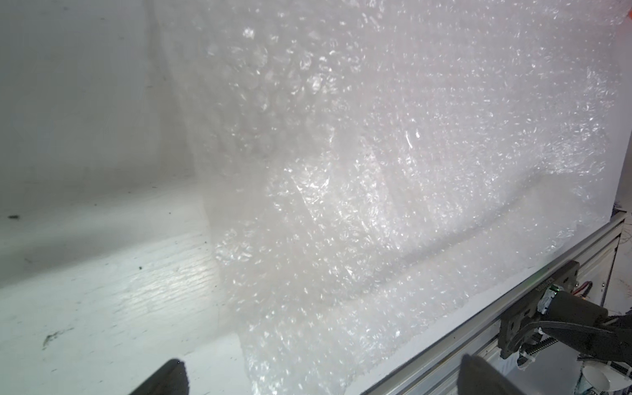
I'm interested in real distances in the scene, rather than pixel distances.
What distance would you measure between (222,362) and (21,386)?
8.6 cm

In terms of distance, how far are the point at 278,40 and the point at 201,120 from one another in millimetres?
54

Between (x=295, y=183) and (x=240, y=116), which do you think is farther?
(x=295, y=183)

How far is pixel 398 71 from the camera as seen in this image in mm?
185

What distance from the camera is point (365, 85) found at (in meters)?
0.175

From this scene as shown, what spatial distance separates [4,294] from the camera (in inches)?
4.55

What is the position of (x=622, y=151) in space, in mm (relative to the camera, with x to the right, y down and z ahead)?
(494, -69, 434)

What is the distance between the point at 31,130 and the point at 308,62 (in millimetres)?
120

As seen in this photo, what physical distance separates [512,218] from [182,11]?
1.104 feet

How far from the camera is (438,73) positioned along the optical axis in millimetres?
202

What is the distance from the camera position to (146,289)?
0.140 m

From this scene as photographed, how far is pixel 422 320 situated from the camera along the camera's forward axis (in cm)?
25.9

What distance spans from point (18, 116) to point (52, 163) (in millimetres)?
18

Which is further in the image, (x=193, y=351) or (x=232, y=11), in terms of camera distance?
(x=193, y=351)

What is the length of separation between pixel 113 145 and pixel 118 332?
84mm

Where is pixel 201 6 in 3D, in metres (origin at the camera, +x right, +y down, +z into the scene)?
(-0.049, -0.077, 0.129)

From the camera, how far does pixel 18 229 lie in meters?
0.114

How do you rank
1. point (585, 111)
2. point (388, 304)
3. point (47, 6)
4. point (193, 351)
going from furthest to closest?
point (585, 111) > point (388, 304) > point (193, 351) > point (47, 6)

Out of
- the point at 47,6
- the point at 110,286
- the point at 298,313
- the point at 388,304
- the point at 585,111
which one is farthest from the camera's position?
the point at 585,111

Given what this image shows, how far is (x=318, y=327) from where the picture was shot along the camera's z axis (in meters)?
0.197

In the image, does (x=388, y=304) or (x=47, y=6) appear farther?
(x=388, y=304)

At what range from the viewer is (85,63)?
0.377ft

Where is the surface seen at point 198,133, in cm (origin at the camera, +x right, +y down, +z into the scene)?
(-5.5, -2.8, 13.8)
